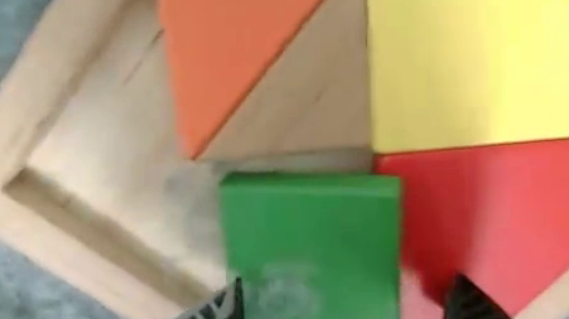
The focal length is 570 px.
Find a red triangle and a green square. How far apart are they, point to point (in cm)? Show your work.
Red triangle: pixel (534, 216), depth ≈ 12.1 cm
Green square: pixel (309, 254), depth ≈ 11.7 cm
Difference in the image plane ≈ 4.8 cm
Depth difference = 12.1 − 11.7 = 0.4 cm
Distance = √(difference in the image plane² + depth difference²) = √(4.8² + 0.4²) = 4.8 cm
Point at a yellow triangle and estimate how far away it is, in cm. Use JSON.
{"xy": [509, 39], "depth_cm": 10.7}
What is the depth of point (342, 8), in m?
0.10
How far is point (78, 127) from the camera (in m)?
0.12
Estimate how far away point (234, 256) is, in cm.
12.0
